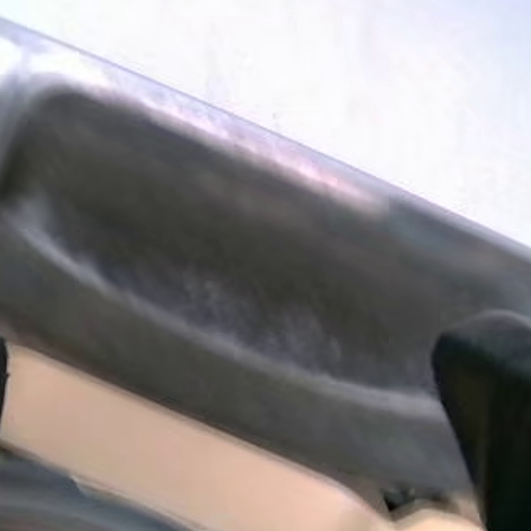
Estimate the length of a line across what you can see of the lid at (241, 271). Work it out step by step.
Actual size: about 17.1 cm
Endpoints: (179, 410), (299, 143)
Size in pixels = sqrt((299 - 179)^2 + (410 - 143)^2) = 293 px
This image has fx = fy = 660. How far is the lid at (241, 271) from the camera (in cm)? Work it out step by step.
Depth = focal length * actual size / size in pixels = 660 * 17.1 / 293 = 38.5 cm
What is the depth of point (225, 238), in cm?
38.3
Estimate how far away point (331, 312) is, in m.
0.384
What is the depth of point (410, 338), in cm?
38.2
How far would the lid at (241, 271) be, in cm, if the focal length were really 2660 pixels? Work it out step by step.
Depth = focal length * actual size / size in pixels = 2660 * 17.1 / 293 = 155.2 cm
